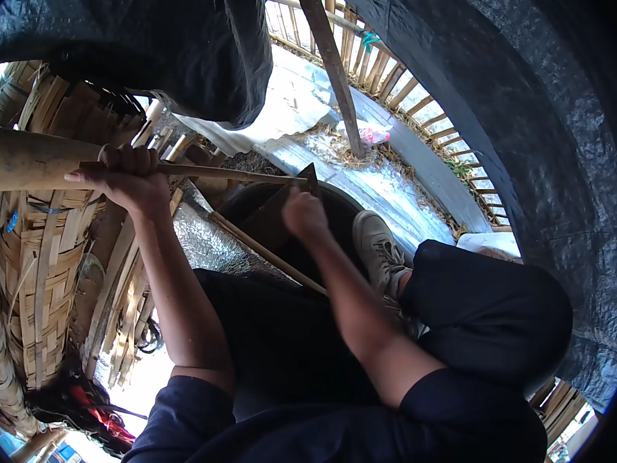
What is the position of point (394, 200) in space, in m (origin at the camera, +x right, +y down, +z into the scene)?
(0.388, -0.137, 1.007)

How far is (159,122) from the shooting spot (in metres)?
1.004

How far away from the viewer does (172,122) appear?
1.022 m

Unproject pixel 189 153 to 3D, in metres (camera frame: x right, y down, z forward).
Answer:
(-0.253, -0.168, 0.443)

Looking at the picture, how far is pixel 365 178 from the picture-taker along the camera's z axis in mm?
1005

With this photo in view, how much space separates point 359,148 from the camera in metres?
0.928

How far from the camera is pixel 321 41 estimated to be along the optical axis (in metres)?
0.504

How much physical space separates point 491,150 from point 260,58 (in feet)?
2.186

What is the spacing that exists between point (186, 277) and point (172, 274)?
2.2 centimetres

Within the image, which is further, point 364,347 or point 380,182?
point 380,182

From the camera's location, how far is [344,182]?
3.083 feet

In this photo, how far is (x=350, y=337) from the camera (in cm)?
35.7

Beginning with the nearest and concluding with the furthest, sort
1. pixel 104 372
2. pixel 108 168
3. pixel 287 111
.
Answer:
pixel 108 168
pixel 104 372
pixel 287 111

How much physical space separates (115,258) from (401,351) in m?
0.673

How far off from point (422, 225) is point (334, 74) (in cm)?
75.3

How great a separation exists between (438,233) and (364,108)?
680 millimetres

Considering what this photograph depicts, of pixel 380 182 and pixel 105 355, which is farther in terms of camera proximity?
pixel 380 182

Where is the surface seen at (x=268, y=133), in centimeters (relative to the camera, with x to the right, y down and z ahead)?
(-15.0, -38.2, 85.9)

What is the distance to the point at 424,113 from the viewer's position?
110.4 centimetres

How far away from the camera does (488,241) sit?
0.802 meters

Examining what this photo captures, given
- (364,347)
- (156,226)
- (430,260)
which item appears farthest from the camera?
(430,260)

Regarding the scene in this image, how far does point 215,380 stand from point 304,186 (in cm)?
47.1

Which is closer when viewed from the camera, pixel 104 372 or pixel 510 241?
pixel 104 372
